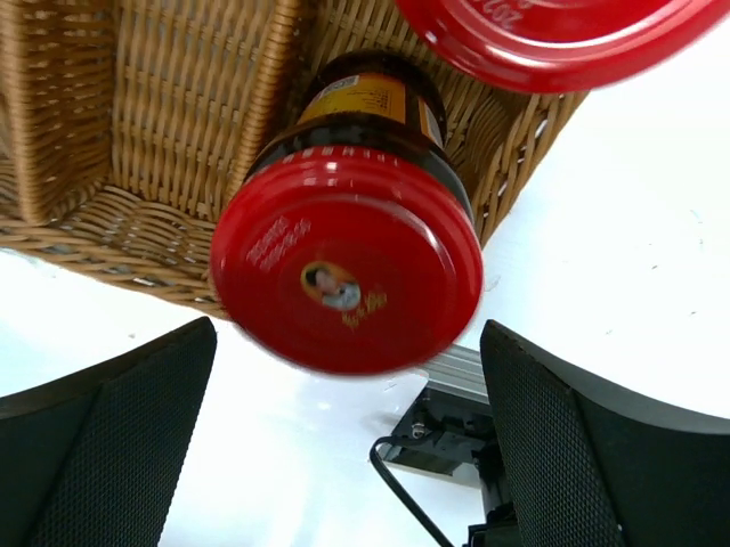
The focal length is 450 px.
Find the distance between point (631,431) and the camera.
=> Around 65 millimetres
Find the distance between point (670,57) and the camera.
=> Around 73 millimetres
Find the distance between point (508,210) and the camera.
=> Around 181 millimetres
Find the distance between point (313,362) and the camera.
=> Around 122 millimetres
